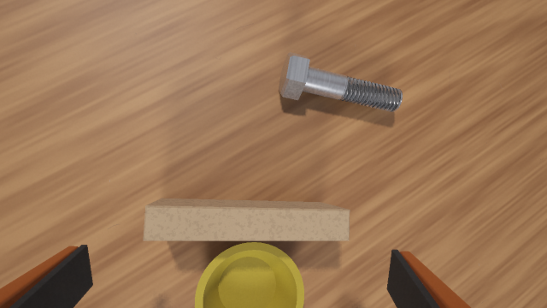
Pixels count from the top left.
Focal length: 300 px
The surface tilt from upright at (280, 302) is 28 deg.
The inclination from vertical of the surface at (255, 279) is 90 deg.
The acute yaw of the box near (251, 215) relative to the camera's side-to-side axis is 2 deg.
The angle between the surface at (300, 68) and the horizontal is 0 deg.
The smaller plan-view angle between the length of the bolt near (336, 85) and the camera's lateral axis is 10 deg.
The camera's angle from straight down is 12 deg.
